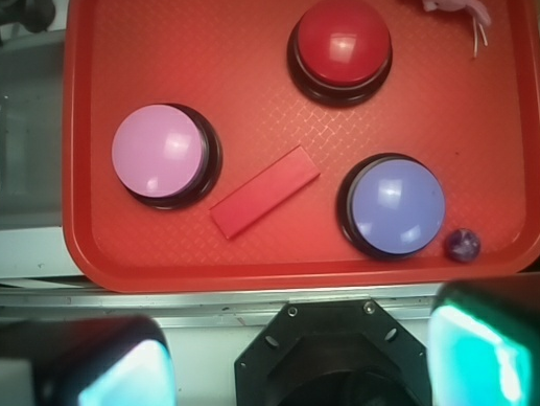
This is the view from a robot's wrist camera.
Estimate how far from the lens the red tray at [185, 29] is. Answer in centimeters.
Approx. 29.2 centimeters.
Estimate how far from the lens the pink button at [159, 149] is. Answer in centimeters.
Approx. 25.4 centimeters.
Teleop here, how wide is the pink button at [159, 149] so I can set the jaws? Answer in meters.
Approx. 0.070 meters.
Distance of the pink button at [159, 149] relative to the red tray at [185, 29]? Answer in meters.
Approx. 0.118 meters.
